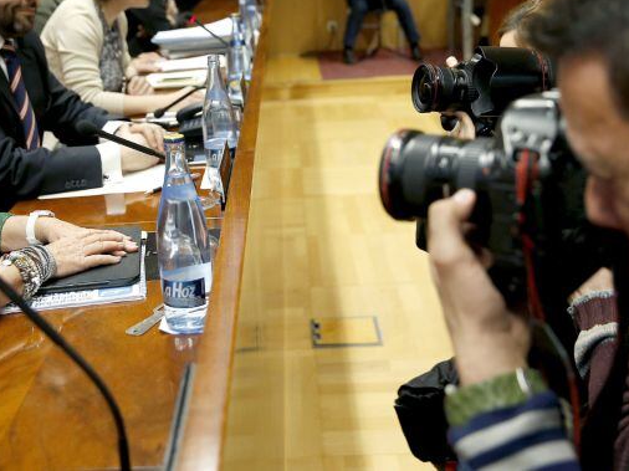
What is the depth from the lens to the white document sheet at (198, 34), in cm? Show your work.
Edge pixels: (152, 42), (235, 24)
Physical size across the view ≈ 35.9 cm
Apparent size = sqrt((235 - 152)^2 + (42 - 24)^2) = 85 px
Focal length ≈ 890 px
Distance from the camera = focal length * physical size / apparent size = 890 * 35.9 / 85 = 375.9 cm
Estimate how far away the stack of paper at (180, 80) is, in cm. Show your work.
Edge pixels: (148, 81), (206, 76)
Physical size across the view ≈ 21.3 cm
Apparent size = sqrt((206 - 148)^2 + (81 - 76)^2) = 58 px
Distance from the camera = focal length * physical size / apparent size = 890 * 21.3 / 58 = 326.8 cm
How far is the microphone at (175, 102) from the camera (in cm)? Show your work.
Edge pixels: (154, 117), (203, 84)
Physical size across the view ≈ 17.8 cm
Apparent size = sqrt((203 - 154)^2 + (117 - 84)^2) = 59 px
Distance from the camera = focal length * physical size / apparent size = 890 * 17.8 / 59 = 268.5 cm
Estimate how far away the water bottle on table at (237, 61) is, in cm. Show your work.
Edge pixels: (236, 15), (236, 106)
Physical size across the view ≈ 32.2 cm
Apparent size = 106 - 15 = 91 px
Distance from the camera = focal length * physical size / apparent size = 890 * 32.2 / 91 = 314.9 cm
